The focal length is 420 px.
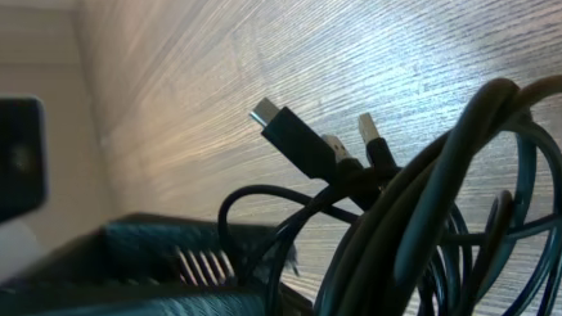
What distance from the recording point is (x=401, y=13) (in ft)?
0.769

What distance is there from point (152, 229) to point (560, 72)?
18.4cm

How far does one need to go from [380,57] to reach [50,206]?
80.6 centimetres

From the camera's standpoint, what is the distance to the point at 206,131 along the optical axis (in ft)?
1.554

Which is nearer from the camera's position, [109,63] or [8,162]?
[8,162]

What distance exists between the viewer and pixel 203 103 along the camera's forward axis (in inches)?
18.30

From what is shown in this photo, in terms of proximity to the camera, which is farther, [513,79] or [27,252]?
[513,79]

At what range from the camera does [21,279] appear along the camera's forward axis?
135 mm

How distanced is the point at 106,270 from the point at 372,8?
0.201 m

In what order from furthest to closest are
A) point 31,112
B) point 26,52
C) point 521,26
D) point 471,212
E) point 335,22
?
point 26,52
point 335,22
point 471,212
point 521,26
point 31,112

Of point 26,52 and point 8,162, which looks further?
point 26,52

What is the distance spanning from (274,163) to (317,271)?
10.0 cm

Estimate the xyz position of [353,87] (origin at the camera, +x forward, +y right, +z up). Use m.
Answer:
(0.275, 0.048, 0.046)

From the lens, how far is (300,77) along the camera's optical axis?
0.320 meters

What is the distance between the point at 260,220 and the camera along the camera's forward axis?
404 millimetres

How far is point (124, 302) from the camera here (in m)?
0.117

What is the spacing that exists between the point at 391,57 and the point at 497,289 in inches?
5.65

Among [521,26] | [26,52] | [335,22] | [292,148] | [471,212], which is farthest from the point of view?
[26,52]

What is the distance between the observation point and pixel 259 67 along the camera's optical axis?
364mm

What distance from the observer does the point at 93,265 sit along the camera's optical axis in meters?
0.168

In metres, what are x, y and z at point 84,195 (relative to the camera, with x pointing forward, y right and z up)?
(0.892, -0.401, -0.079)

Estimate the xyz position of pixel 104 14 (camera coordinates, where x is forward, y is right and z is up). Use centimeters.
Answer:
(71.9, -28.5, 23.3)
